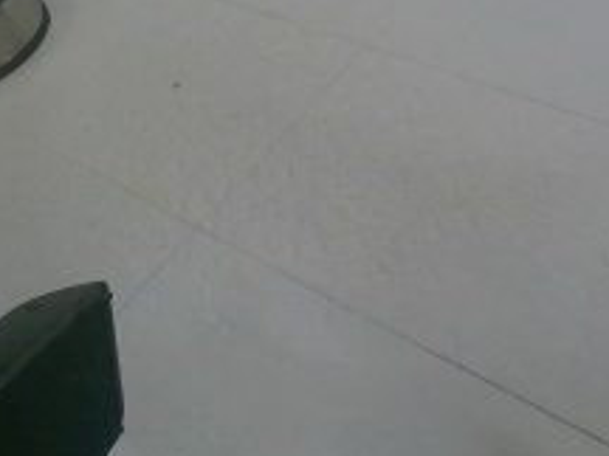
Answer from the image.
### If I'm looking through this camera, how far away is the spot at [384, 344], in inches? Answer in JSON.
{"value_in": 6.0}

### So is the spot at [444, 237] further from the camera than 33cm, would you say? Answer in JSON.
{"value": false}

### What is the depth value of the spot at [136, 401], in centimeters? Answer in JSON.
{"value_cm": 15.7}

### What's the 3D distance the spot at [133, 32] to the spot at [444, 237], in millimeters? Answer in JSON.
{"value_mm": 157}

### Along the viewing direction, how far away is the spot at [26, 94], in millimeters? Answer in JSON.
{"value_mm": 240}

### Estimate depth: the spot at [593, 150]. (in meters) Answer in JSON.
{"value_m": 0.176}

